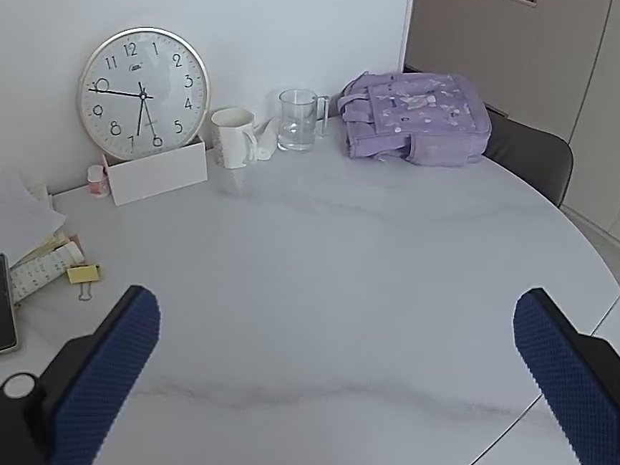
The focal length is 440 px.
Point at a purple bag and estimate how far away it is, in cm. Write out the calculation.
Location: (414, 118)
Edges: (340, 116), (489, 121)
Apparent span = √((489 − 340)² + (121 − 116)²) = 149 px
Physical span ≈ 34.0 cm
Depth = focal length × physical span ÷ apparent span = 440 × 34.0 ÷ 149 = 100.4 cm
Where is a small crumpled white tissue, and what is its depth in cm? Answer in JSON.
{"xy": [265, 141], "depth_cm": 92.6}
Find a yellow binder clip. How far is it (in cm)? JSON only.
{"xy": [84, 276], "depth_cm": 57.7}
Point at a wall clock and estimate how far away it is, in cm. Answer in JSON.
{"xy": [143, 93], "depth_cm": 74.9}
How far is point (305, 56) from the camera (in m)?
1.000
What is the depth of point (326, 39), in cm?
101.3
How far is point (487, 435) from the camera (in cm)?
44.9
